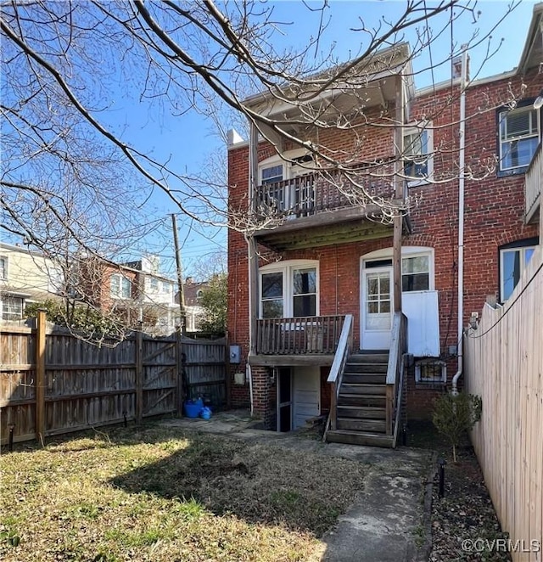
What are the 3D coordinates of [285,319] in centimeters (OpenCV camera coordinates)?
(31, 84, 888)

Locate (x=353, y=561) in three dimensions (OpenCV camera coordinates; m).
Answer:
(0.62, 2.11, 3.06)

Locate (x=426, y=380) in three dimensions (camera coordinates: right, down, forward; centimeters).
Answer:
(328, 211, 862)

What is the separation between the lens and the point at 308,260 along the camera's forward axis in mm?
10281

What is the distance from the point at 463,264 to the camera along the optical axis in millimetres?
8516

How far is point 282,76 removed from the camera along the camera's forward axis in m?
3.05

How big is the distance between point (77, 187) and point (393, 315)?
6124 millimetres

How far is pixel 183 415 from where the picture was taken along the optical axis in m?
9.54

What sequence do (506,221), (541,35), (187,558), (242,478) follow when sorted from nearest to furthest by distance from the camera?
1. (187,558)
2. (242,478)
3. (541,35)
4. (506,221)

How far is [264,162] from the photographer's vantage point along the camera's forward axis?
11195mm

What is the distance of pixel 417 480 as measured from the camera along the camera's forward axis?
4879mm

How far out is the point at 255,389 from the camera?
9438 mm

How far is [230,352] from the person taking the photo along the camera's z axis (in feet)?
36.7

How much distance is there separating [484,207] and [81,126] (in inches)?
299

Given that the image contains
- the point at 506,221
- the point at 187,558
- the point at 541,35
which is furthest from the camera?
the point at 506,221

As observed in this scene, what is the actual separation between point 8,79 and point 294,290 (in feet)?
24.4

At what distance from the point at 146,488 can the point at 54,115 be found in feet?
14.6

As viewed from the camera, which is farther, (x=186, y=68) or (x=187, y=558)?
(x=186, y=68)

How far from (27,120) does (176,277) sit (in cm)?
508

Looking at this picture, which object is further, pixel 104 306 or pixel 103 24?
pixel 104 306

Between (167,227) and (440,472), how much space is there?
483cm

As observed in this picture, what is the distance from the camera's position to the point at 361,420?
688 cm

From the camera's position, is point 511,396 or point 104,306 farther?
point 104,306
